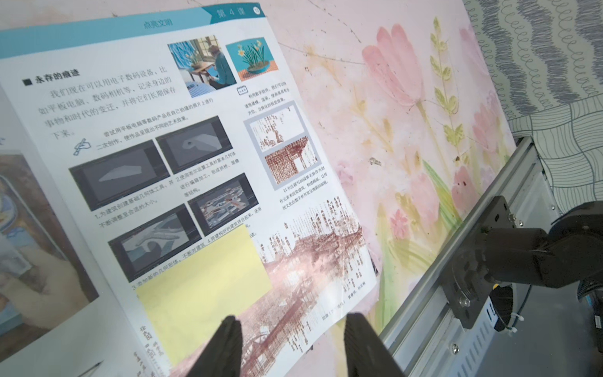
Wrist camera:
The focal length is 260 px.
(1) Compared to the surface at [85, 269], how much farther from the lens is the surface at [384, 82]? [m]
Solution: ~0.156 metres
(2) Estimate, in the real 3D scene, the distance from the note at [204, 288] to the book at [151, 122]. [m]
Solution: ~0.107 metres
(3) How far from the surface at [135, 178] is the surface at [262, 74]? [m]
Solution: ~0.121 metres
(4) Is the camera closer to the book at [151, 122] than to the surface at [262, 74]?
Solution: Yes
